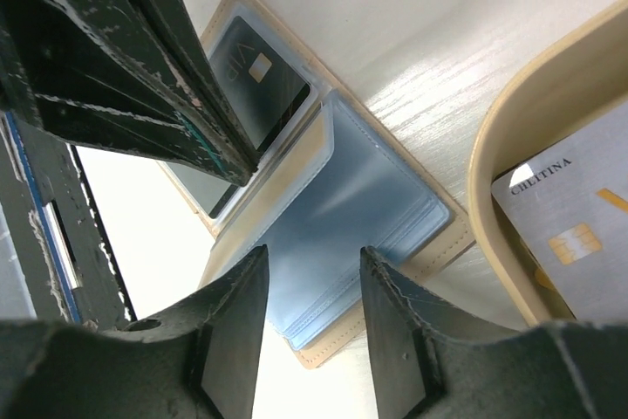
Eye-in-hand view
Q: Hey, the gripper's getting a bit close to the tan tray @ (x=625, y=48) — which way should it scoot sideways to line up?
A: right
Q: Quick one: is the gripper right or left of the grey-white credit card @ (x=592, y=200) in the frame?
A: left
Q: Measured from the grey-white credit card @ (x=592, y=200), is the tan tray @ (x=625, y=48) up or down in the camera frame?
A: up
